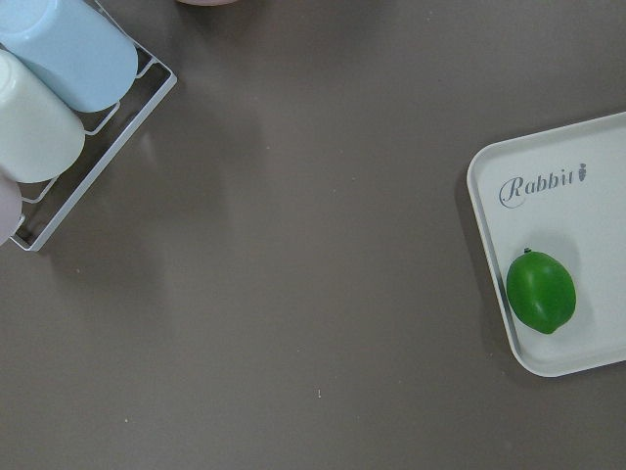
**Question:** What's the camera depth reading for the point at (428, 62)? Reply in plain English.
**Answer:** The point at (428, 62) sits 45.0 cm from the camera.

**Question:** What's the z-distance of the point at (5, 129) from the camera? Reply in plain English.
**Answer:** The z-distance from the camera to the point at (5, 129) is 32.0 cm.

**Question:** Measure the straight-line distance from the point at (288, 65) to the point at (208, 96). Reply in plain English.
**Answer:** The straight-line distance between the point at (288, 65) and the point at (208, 96) is 8.6 cm.

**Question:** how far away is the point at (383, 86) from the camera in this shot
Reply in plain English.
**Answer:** The range from the camera to the point at (383, 86) is 45.0 cm.

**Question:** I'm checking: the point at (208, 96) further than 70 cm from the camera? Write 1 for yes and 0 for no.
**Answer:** 0

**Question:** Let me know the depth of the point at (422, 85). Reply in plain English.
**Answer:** From the viewpoint of this photo, the point at (422, 85) is 44.8 cm away.

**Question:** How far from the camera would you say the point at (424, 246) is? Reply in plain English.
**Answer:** From the lens, the point at (424, 246) is about 43.7 cm away.

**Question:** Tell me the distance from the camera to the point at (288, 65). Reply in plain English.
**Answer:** Looking through the camera, the point at (288, 65) is about 45.6 cm away.

